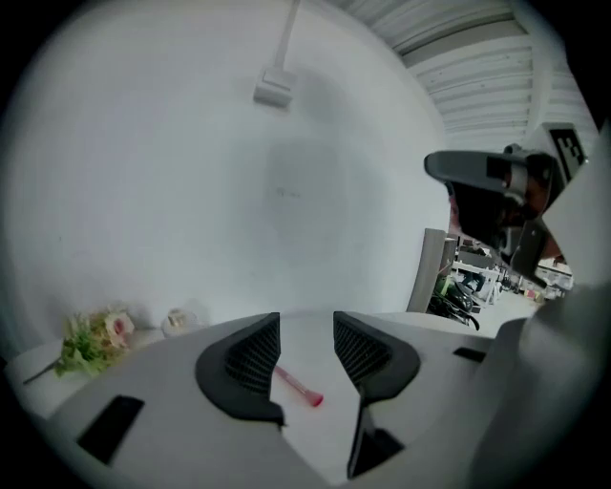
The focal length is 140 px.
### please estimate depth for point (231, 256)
It's 276 millimeters away.

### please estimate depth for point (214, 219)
It's 248 millimeters away.

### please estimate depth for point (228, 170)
It's 244 millimeters away.

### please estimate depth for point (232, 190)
It's 256 millimeters away.

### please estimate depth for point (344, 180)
It's 384 millimeters away.

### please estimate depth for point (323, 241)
It's 380 millimeters away.

